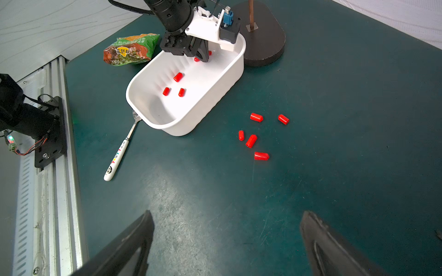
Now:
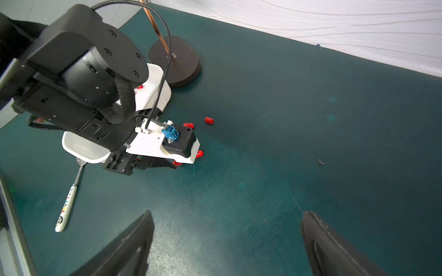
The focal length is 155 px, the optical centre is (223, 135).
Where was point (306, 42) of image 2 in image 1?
out of view
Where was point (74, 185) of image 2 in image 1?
[126, 139]
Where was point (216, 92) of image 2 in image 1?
[299, 86]
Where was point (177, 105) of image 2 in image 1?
[246, 87]
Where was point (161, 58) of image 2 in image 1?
[240, 26]
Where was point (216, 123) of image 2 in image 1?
[290, 124]
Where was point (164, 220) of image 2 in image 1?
[209, 216]
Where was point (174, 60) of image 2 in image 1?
[254, 32]
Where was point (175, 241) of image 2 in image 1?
[216, 246]
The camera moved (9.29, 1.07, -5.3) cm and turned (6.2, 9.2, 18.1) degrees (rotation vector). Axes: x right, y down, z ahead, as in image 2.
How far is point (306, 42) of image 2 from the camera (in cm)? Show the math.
Same point in image 1: out of view, so can't triangulate
Estimated depth ≈ 43.7 cm
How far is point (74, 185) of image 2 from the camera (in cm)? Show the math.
Same point in image 1: (126, 139)
Lens distortion: small
With the camera's turn undone = (126, 139) rotated by (-6.2, -9.2, -18.1) degrees = (95, 196)
Shift in x = 95 - 74 = 21 px
Pixels from centre = 95 - 223 = -128 px
Depth = (focal length · move right - pixels from centre · move ahead) / shift = (155 · 9.29 - (-128) · (-5.3)) / 21 = (1439.95 - 678.4) / 21 = 761.55 / 21 = 36.3 cm
